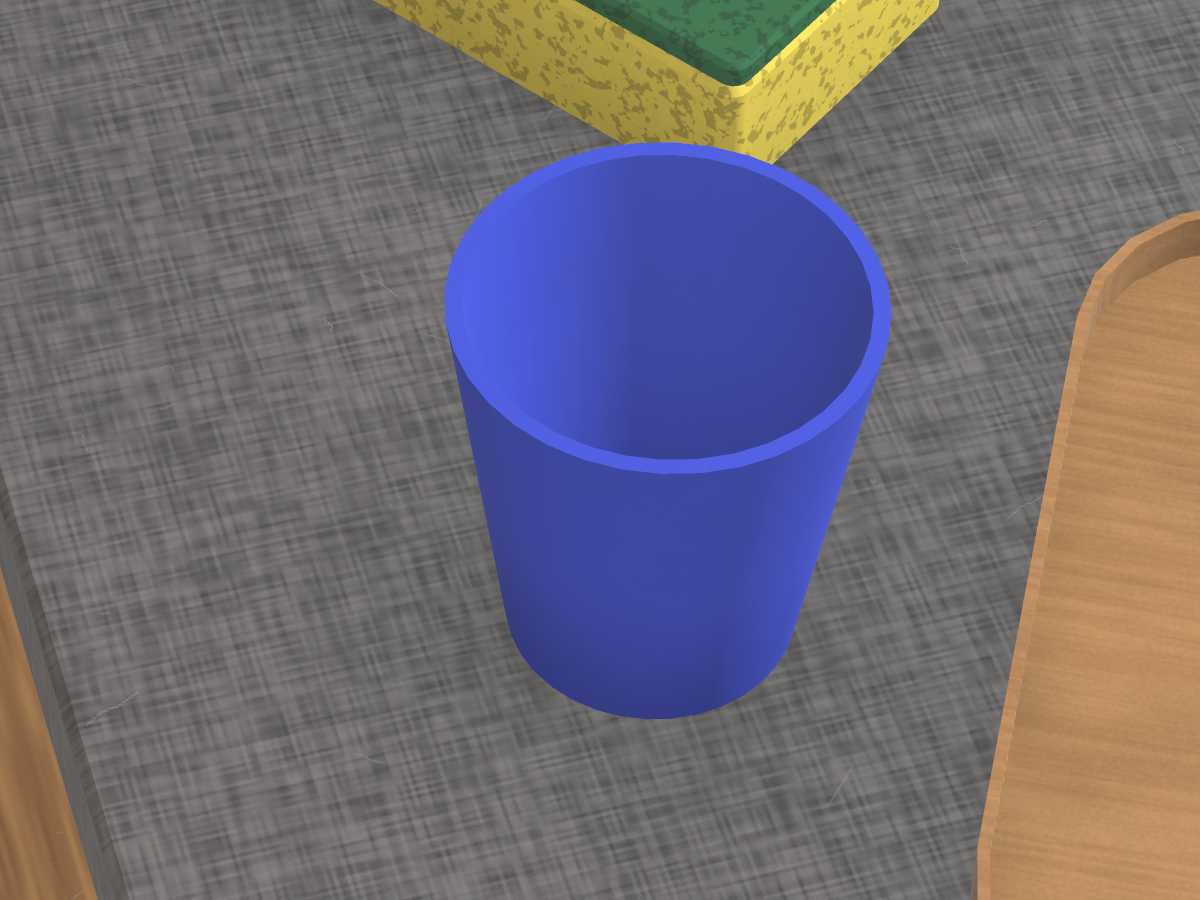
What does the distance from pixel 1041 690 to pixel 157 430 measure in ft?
0.554

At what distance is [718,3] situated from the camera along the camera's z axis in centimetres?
91.2

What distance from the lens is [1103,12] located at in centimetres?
96.8

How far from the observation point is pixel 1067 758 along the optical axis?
84.3cm

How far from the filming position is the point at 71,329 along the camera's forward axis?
0.905 m

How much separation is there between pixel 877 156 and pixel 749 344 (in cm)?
10.2

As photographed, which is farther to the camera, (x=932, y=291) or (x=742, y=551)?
(x=932, y=291)

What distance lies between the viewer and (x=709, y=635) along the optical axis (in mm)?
828

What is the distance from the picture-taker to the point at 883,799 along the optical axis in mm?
840

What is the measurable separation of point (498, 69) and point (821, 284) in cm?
14.1

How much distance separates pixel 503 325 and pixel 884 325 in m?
0.069

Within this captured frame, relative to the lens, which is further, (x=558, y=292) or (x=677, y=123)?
(x=677, y=123)

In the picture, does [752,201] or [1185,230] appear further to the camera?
[1185,230]

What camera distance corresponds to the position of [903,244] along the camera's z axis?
92.5 centimetres

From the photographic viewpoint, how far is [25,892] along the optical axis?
5.276ft

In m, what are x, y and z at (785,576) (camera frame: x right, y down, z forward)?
(0.032, 0.021, 0.826)

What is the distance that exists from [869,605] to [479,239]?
0.107 m

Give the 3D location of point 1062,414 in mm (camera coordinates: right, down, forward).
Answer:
(84, -6, 881)

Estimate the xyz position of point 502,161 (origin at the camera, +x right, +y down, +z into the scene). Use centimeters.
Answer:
(-1.9, -5.6, 93.6)

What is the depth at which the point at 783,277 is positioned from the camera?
0.836 meters

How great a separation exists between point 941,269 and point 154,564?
163mm
